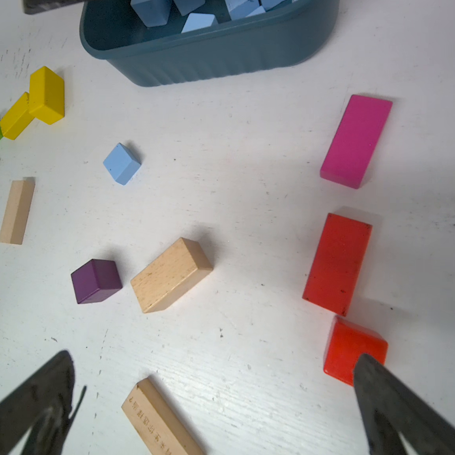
Prompt: If arms enter from the left and right edges of the photo and the nearer arm always does the grasp, should the left arm take the blue cube @ (x=122, y=165)?
Response: yes

Prompt: If I nudge the blue cube @ (x=122, y=165) closer to the magenta block @ (x=367, y=112), which way does it travel in the photo, right or left?
Response: right

